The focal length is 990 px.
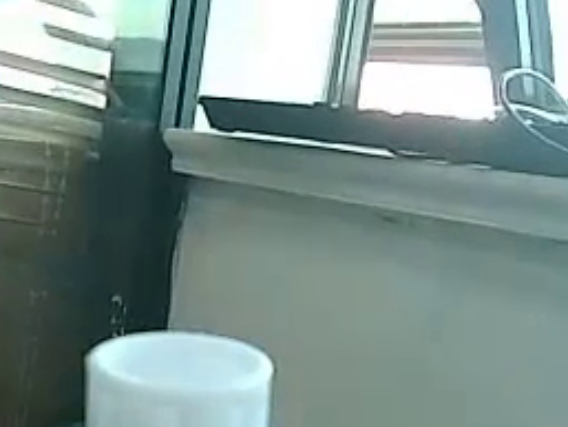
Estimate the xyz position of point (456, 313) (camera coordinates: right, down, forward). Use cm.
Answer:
(10.6, 6.1, 61.6)

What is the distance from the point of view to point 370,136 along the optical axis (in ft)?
2.152

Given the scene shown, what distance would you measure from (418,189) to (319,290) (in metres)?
0.116

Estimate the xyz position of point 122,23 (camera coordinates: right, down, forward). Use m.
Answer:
(-0.134, -0.158, 0.831)

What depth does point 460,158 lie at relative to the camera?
0.605 metres

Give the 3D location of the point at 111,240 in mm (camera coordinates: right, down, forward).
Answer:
(-143, 22, 821)

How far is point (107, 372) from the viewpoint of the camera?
0.363 ft

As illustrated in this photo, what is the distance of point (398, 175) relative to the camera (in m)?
0.641

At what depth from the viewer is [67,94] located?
80.0cm

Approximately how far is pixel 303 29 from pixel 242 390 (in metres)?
0.787

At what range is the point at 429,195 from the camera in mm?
625

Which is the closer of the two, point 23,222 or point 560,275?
point 560,275

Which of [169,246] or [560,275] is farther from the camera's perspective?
[169,246]

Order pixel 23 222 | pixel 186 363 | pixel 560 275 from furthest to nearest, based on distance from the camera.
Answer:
pixel 23 222, pixel 560 275, pixel 186 363

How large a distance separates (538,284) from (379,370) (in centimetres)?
12.8

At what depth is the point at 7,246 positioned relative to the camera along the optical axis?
30.49 inches

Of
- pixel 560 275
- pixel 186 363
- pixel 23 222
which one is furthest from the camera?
pixel 23 222

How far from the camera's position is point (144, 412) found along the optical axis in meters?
0.107

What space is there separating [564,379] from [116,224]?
1.326ft

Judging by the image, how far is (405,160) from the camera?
2.081 feet

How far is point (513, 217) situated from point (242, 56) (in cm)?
34.5

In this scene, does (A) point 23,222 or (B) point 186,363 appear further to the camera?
(A) point 23,222

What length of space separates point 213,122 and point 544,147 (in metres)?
0.310
